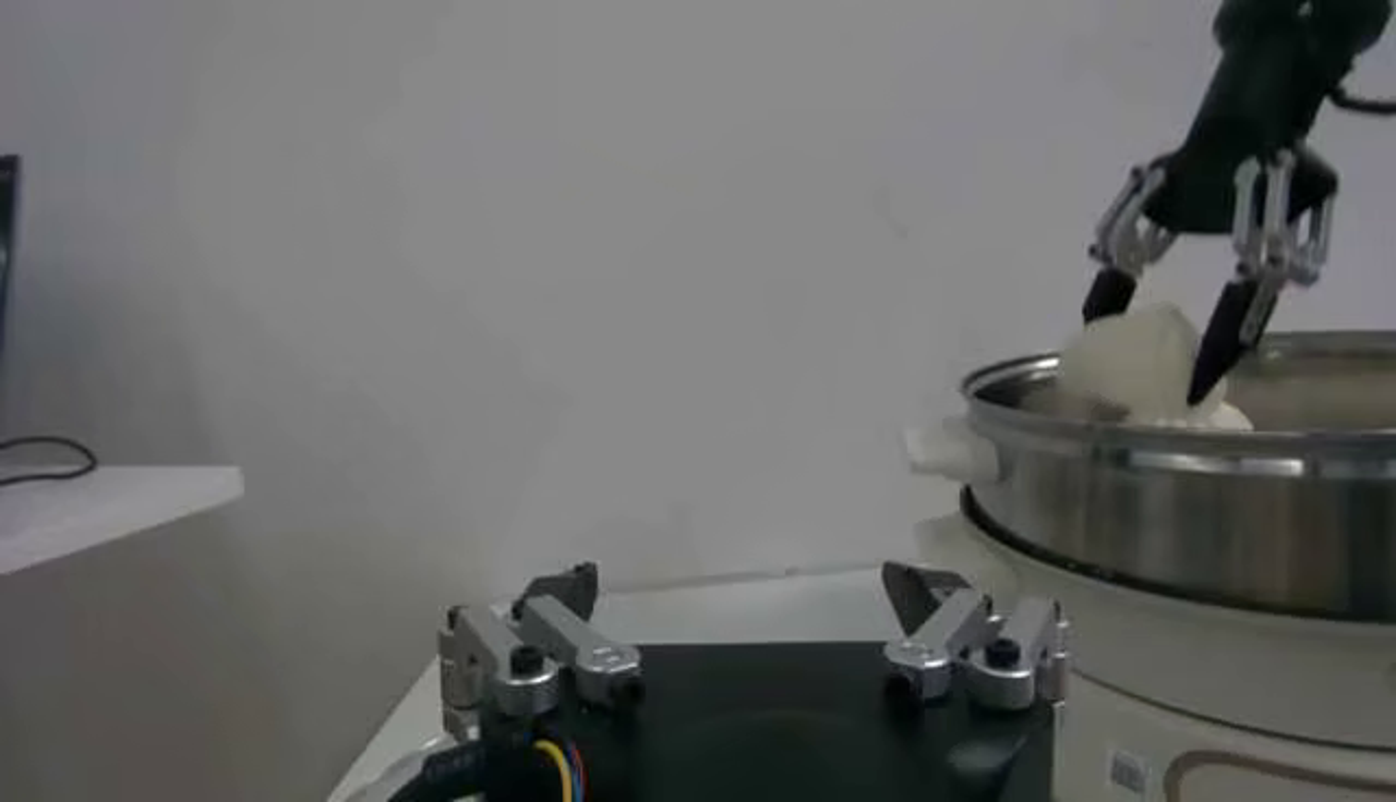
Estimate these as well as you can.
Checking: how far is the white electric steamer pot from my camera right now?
Approximately 0.270 meters.

